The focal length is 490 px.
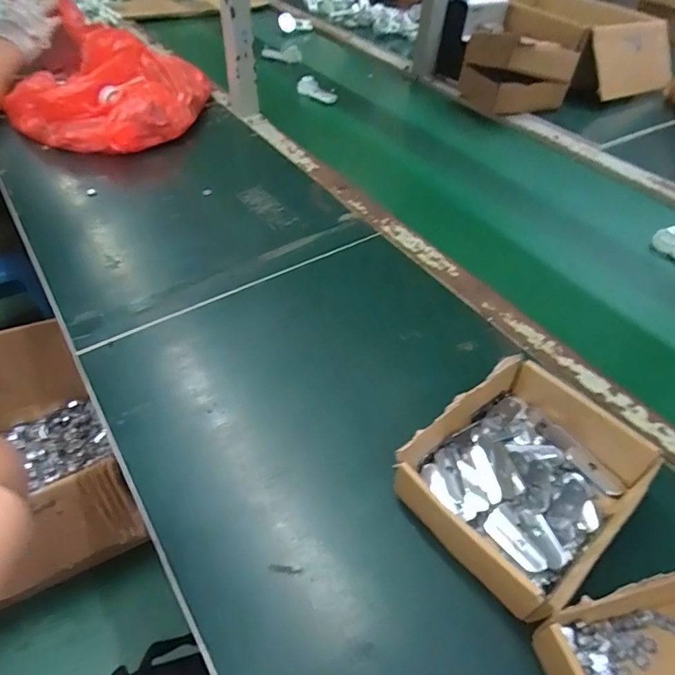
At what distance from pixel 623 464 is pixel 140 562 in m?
0.971

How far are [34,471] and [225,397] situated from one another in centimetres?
90.0

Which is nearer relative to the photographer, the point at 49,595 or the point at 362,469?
the point at 362,469

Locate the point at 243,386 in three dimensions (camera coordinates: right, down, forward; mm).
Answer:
(-92, 48, 480)

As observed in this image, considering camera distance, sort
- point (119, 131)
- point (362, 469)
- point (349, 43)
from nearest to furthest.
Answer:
point (362, 469) → point (119, 131) → point (349, 43)

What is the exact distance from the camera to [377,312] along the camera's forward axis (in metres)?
0.549

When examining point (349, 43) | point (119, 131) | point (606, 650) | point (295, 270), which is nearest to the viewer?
point (606, 650)

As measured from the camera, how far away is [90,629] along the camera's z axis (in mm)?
947

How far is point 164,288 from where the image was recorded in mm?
576

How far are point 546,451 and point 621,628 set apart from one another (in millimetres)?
135

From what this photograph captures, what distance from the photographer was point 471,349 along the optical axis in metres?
0.522

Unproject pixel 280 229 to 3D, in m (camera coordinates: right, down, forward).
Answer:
(-0.076, -0.144, 0.652)

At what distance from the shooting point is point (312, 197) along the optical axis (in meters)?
0.717

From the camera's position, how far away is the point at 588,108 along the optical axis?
97.2 centimetres

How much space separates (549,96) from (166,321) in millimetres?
807

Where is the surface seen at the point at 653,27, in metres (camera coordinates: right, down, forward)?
(0.623, -0.611, 0.966)

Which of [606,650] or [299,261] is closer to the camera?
[606,650]

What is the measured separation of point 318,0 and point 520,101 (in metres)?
0.828

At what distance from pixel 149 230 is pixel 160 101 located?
0.239 m

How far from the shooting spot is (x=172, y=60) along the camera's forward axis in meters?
0.870

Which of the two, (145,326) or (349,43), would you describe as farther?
(349,43)

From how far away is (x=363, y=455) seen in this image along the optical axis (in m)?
0.433

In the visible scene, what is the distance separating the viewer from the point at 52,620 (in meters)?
0.946
